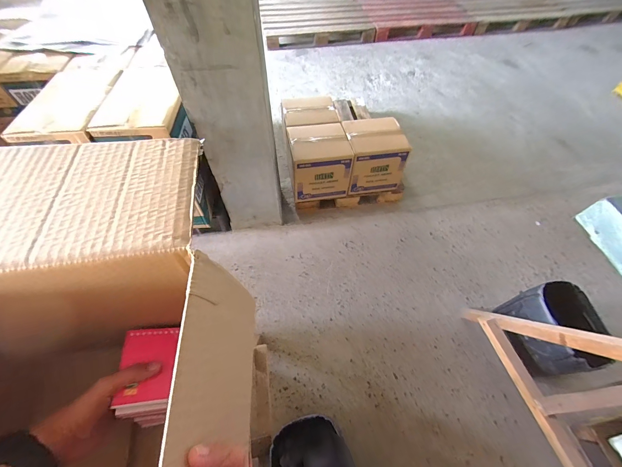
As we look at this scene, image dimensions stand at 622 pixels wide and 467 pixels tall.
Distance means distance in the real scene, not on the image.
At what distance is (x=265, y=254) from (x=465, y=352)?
109.1 cm

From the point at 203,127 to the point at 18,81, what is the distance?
2.881 ft

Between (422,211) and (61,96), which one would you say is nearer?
(61,96)

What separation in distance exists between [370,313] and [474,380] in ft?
1.66

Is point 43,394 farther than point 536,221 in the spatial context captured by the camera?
No

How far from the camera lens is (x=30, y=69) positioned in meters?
1.15

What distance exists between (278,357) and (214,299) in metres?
1.13

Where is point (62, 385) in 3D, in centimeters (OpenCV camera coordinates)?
(-36.7, 22.4, 39.9)

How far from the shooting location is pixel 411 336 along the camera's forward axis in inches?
50.40

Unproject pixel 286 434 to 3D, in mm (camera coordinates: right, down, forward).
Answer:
(-89, 731, 984)

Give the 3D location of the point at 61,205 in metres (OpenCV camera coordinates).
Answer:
(-0.208, -0.023, 0.225)

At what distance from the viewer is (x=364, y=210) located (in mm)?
1684

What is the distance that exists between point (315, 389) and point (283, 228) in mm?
848

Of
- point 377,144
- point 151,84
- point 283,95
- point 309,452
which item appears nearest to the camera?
point 309,452

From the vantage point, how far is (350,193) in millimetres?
1568

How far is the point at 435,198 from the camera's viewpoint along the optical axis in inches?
66.70

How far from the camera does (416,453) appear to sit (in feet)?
3.40

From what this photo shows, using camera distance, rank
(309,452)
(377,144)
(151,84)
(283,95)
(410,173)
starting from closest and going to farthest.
(309,452) → (151,84) → (377,144) → (410,173) → (283,95)

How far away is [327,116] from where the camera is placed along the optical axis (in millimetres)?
1472

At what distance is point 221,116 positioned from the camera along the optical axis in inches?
39.03

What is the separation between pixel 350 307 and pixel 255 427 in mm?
652

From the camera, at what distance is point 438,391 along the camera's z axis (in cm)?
115.9
